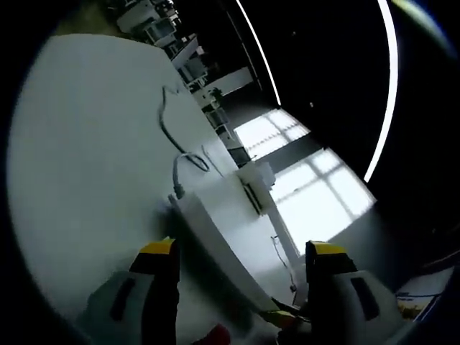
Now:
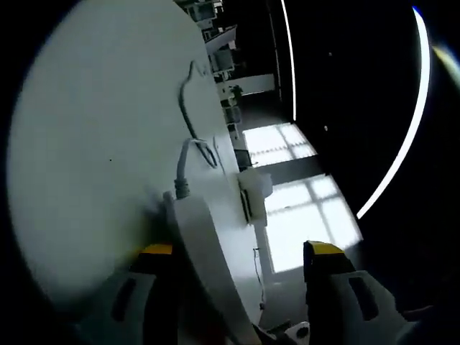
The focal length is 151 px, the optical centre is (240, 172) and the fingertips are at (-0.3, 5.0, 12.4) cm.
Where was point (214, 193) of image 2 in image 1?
[216, 199]
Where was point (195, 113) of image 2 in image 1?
[178, 131]
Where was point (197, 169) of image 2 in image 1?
[192, 180]
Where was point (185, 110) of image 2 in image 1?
[168, 131]
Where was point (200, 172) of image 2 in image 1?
[196, 181]
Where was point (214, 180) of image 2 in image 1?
[212, 184]
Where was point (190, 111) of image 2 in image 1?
[172, 130]
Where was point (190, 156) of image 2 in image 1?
[181, 168]
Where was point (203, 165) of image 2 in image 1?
[197, 173]
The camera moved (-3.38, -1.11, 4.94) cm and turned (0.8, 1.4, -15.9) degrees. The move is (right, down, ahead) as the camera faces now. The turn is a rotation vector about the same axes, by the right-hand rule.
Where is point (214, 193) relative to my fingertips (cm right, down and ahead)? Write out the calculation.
In image 1: (216, 199)
Lens distortion: small
Corrected for the turn = (216, 199) rotated by (-0.8, -1.4, 15.9) degrees = (205, 193)
Disparity in x = 205 - 214 = -9 px, too small to triangulate
Depth: about 32.9 cm
Right of the camera = (x - centre x) * depth / focal length = (214 - 240) * 32.9 / 151 = -5.7 cm
Down from the camera = (y - centre y) * depth / focal length = (193 - 172) * 32.9 / 151 = 4.6 cm
From the fingertips = (right, down, depth) - fingertips = (-5.7, 4.6, 32.9) - (-0.3, 5.0, 12.4) = (-5.4, -0.4, 20.5) cm
Between the fingers? no
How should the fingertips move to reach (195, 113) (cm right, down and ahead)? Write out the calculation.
In image 1: (178, 131)
Lens distortion: small
Corrected for the turn = (178, 131) rotated by (-0.8, -1.4, 15.9) degrees = (187, 117)
Disparity in x = 187 - 195 = -8 px, too small to triangulate
Depth: about 30.0 cm
Right of the camera: about -9.7 cm
Down from the camera: about -12.9 cm
From the fingertips = (right, down, depth) - fingertips = (-9.7, -12.9, 30.0) - (-0.3, 5.0, 12.4) = (-9.4, -17.9, 17.6) cm
Between the fingers? no
